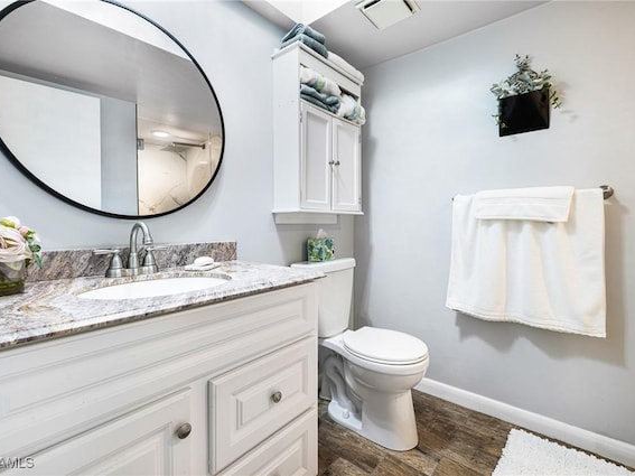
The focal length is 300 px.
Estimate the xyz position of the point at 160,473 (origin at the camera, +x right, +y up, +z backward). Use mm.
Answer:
(-361, -541, -688)

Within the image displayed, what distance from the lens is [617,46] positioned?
4.46 ft

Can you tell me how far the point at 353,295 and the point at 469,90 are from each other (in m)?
1.50

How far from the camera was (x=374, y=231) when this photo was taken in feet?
6.96

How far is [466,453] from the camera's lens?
54.9 inches

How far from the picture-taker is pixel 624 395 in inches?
53.7

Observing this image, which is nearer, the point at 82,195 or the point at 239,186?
the point at 82,195

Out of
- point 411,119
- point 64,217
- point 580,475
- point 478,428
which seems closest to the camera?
point 64,217

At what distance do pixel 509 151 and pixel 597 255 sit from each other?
2.11ft

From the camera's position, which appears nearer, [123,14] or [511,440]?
[123,14]

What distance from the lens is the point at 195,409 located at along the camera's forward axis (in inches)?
29.5

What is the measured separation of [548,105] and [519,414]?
5.22ft

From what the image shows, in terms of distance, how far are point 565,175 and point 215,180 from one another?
5.51 ft

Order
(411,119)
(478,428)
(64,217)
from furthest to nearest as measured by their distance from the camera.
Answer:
(411,119) → (478,428) → (64,217)

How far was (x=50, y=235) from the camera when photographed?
37.5 inches

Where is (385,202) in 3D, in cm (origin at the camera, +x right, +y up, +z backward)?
(47, 25, -206)

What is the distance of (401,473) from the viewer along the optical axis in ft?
4.22

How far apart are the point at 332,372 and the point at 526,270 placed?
3.76 feet

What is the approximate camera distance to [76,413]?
564 millimetres

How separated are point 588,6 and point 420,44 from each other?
2.53ft

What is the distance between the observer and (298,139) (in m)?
1.51

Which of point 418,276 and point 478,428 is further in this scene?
point 418,276

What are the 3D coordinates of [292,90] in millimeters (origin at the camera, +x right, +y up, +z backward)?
(-125, 749, -1516)
